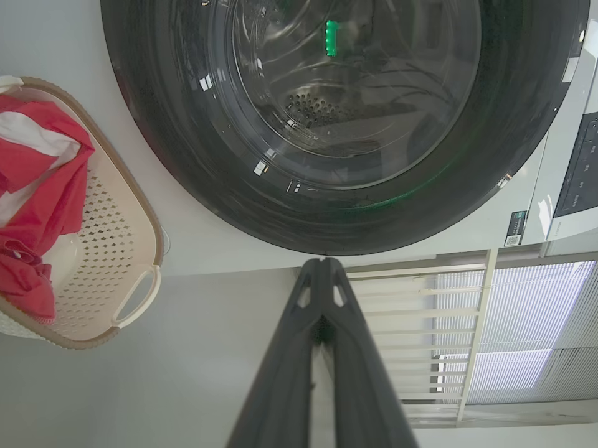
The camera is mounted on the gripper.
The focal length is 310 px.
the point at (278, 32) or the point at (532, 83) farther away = The point at (278, 32).
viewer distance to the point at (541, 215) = 0.408 m.
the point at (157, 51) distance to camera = 0.323 m.
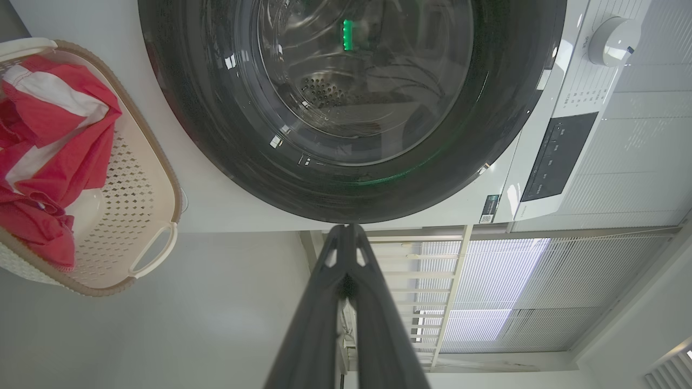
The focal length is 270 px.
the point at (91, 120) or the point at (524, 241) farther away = The point at (524, 241).
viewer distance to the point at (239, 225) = 0.520 m.
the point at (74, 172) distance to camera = 0.329 m.
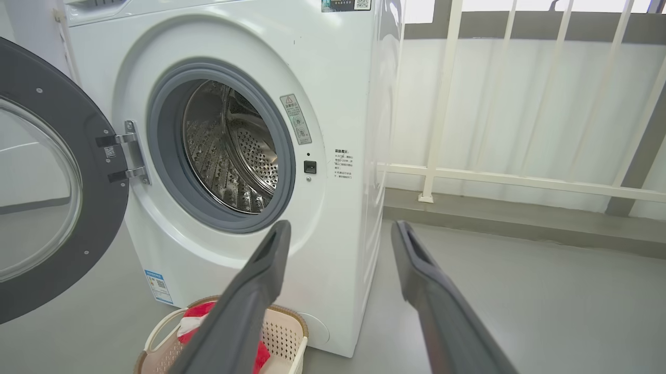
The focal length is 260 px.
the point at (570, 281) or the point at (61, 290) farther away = The point at (570, 281).
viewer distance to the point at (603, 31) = 0.858 m.
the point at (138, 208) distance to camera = 0.586 m.
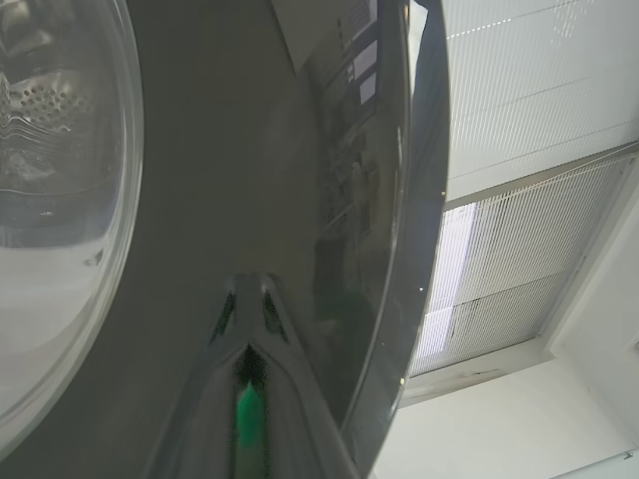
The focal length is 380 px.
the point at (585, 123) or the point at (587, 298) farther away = The point at (587, 298).
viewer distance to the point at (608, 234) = 2.264 m.
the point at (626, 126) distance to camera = 1.916 m.
